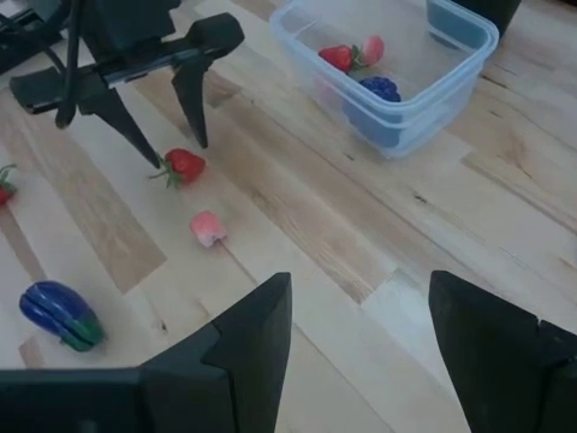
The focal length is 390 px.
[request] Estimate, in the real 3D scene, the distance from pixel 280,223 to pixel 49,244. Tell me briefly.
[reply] ~22.0 cm
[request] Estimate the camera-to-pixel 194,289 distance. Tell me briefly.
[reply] Roughly 32.8 cm.
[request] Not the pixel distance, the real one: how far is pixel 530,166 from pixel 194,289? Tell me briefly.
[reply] 30.2 cm or so.
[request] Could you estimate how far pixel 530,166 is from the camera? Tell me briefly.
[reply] I'd say 31.5 cm.
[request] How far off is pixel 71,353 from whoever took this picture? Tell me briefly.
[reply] Somewhere near 32.3 cm.
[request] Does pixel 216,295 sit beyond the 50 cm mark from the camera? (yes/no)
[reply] no
